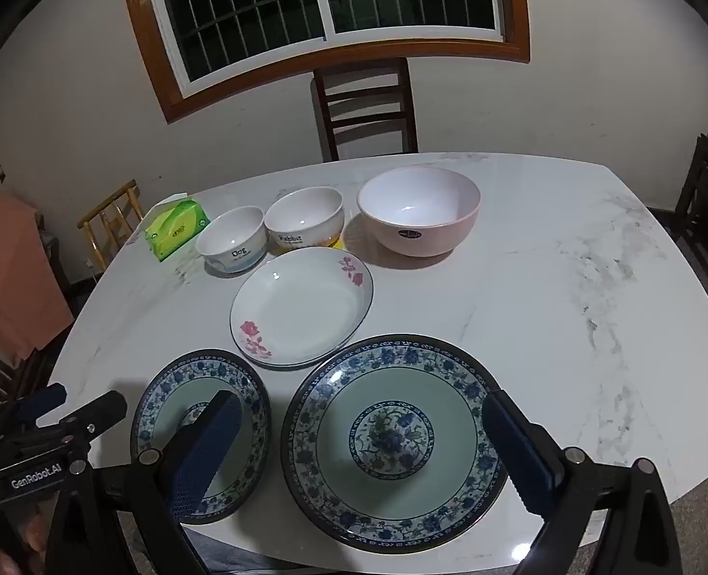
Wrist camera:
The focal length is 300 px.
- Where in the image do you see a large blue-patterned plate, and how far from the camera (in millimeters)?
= <396, 444>, 227 mm
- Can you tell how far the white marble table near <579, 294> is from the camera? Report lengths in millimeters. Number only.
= 293
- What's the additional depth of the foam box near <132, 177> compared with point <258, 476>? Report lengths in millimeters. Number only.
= not visible
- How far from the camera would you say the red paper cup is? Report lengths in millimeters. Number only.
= not in the image
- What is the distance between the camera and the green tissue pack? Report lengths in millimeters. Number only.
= 510
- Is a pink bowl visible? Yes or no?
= yes
